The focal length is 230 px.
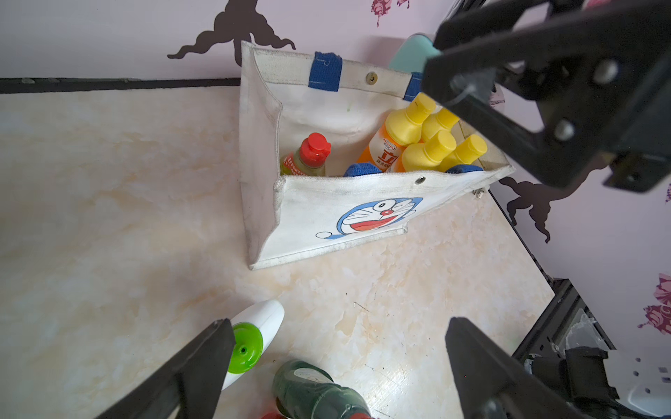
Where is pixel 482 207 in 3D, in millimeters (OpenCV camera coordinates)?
(397, 16, 642)

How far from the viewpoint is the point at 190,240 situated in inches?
13.52

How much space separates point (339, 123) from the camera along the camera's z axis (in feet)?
1.074

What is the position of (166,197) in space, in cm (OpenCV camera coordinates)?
(-25.8, -0.4, 35.3)

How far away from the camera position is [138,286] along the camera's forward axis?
0.300 metres

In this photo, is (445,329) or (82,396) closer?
(82,396)

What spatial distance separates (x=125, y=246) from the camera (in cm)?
31.0

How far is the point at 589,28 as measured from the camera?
0.262 ft

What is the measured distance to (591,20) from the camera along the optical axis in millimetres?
79

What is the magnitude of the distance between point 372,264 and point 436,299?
152 mm

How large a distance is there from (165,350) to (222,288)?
0.282ft

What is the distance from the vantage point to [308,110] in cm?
28.7

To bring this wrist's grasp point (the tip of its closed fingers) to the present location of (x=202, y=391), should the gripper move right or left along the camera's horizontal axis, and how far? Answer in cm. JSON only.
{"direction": "left", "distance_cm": 4.7}

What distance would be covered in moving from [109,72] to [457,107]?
55.9 centimetres

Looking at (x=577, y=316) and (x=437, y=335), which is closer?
(x=437, y=335)

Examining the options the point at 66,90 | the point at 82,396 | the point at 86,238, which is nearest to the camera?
the point at 82,396

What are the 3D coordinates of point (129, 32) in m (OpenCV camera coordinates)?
(-0.334, -0.253, 0.374)

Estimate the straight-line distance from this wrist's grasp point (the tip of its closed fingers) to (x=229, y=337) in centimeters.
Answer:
4.5

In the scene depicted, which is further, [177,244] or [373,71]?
[177,244]

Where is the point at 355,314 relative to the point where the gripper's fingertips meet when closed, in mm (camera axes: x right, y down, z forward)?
(30, 127, 297)

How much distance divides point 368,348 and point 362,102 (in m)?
0.354

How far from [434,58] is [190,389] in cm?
15.7

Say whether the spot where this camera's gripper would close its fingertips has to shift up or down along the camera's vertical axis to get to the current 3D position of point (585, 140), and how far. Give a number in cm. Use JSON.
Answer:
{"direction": "up", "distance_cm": 7.4}

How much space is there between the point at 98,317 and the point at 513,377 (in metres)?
0.400

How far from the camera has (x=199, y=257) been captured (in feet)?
1.110

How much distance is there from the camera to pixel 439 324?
44.6 cm

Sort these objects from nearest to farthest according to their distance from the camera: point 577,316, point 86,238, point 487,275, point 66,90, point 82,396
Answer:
point 82,396
point 86,238
point 66,90
point 487,275
point 577,316
